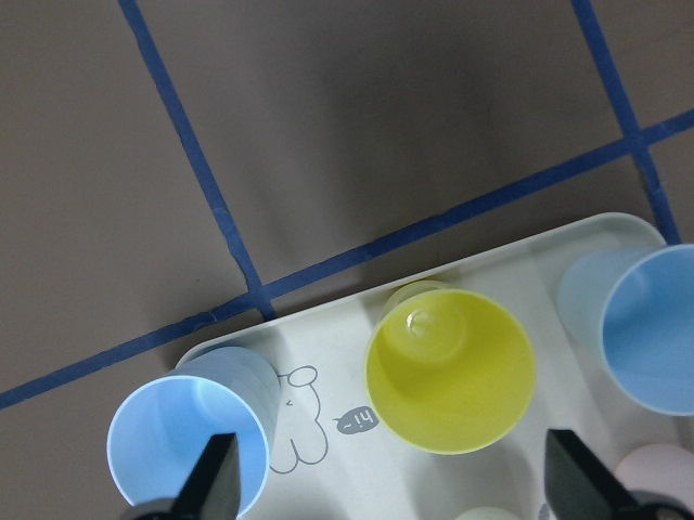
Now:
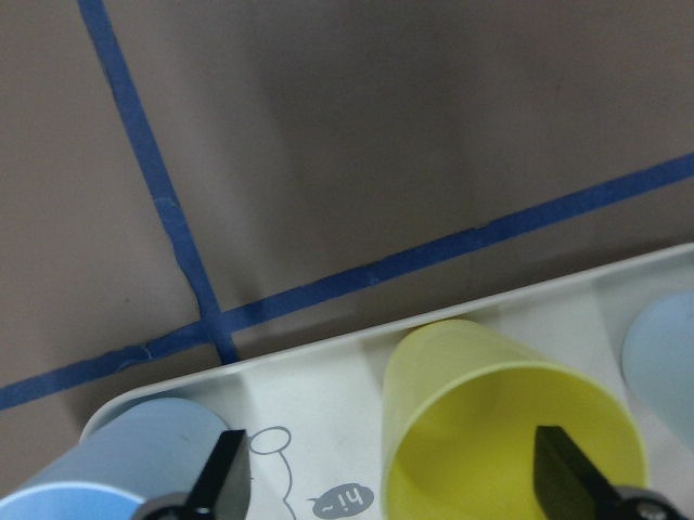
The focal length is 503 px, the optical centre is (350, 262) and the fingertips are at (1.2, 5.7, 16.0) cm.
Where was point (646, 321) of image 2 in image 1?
[570, 275]
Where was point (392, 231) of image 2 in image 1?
[378, 221]
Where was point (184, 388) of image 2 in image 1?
[240, 339]
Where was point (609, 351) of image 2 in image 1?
[548, 300]
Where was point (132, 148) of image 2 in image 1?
[196, 177]
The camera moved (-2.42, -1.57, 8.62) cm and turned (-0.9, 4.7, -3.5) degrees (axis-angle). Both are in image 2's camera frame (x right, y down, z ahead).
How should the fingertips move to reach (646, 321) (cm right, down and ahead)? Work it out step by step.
Same point in image 1: (570, 275)
Lens distortion: small
Without the rotation = (570, 275) rotated by (0.9, -4.7, 3.5) degrees = (521, 279)
Shift in x = 521 − 646 = -125 px
Pixels from centre = 521 − 350 = 171 px
Depth = (focal length × move right − pixels from centre × move ahead) / shift = (503 × (-2.42) − 171 × 8.62) / (-125) = (-1217.26 − 1474.02) / (-125) = -2691.28 / (-125) = 21.5 cm
Right of the camera = (x − centre x) × depth / focal length = (646 − 350) × 21.5 / 503 = 12.7 cm
Down from the camera = (y − centre y) × depth / focal length = (321 − 262) × 21.5 / 503 = 2.5 cm
Offset = (right, down, depth) − fingertips = (12.7, 2.5, 21.5) − (1.2, 5.7, 16.0) = (11.5, -3.2, 5.5) cm
Would the fingertips close on that exact spot? no
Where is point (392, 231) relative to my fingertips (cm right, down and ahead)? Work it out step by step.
Same point in image 1: (378, 221)
Lens distortion: small
Without the rotation = (378, 221) rotated by (0.9, -4.7, 3.5) degrees = (339, 214)
Shift in x = 339 − 392 = -53 px
Pixels from centre = 339 − 350 = -11 px
Depth = (focal length × move right − pixels from centre × move ahead) / shift = (503 × (-2.42) − (-11) × 8.62) / (-53) = (-1217.26 − (-94.82)) / (-53) = -1122.44 / (-53) = 21.2 cm
Right of the camera = (x − centre x) × depth / focal length = (392 − 350) × 21.2 / 503 = 1.8 cm
Down from the camera = (y − centre y) × depth / focal length = (231 − 262) × 21.2 / 503 = -1.3 cm
Offset = (right, down, depth) − fingertips = (1.8, -1.3, 21.2) − (1.2, 5.7, 16.0) = (0.6, -7.0, 5.2) cm
Would the fingertips close on that exact spot? no
